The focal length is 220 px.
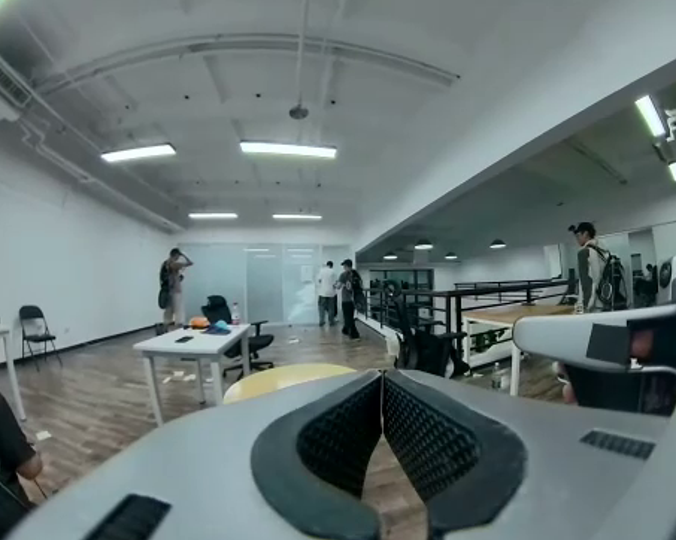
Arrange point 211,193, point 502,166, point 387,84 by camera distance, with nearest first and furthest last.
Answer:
1. point 502,166
2. point 387,84
3. point 211,193

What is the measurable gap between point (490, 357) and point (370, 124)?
393.9 cm

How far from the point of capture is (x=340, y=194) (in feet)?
20.318

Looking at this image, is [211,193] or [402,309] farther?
[211,193]

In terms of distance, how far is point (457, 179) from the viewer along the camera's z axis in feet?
6.903

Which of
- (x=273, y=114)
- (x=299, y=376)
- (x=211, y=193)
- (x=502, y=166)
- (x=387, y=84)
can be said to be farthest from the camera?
(x=211, y=193)

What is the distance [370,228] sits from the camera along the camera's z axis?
5331 mm

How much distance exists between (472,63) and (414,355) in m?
2.987

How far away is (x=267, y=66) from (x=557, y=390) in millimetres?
4788

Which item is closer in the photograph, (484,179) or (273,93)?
(484,179)

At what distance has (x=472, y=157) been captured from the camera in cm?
183.4

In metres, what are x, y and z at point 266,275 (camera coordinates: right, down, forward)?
(-1.995, 0.150, 6.310)

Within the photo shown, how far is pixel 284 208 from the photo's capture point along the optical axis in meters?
6.399

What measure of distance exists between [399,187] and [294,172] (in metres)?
2.624

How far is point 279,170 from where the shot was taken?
195.02 inches

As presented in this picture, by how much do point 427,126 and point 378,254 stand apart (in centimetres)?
402.2

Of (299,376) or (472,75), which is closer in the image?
(299,376)

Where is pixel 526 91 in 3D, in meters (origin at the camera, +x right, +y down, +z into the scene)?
(1.411, -1.425, 1.087)

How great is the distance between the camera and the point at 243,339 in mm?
2094

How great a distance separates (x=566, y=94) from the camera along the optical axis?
77.6 cm

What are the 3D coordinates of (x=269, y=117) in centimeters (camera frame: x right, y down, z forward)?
(-115.7, -236.7, 314.1)

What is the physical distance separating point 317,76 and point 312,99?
42.3 centimetres

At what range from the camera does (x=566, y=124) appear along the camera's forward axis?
2.867 feet
